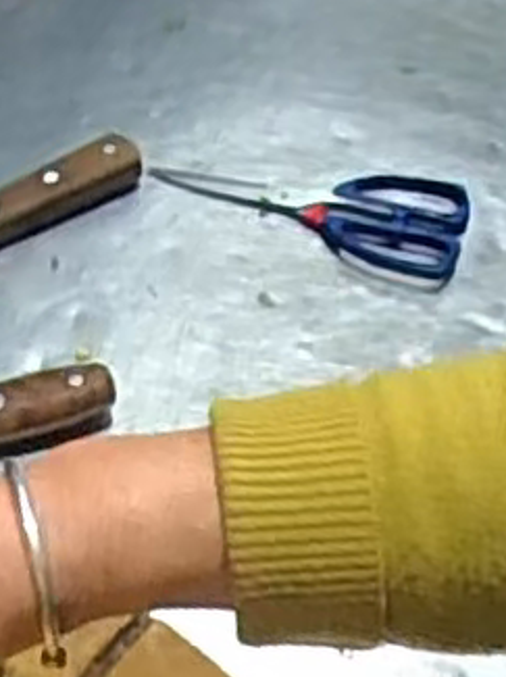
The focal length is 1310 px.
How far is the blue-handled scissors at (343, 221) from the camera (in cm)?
76.8
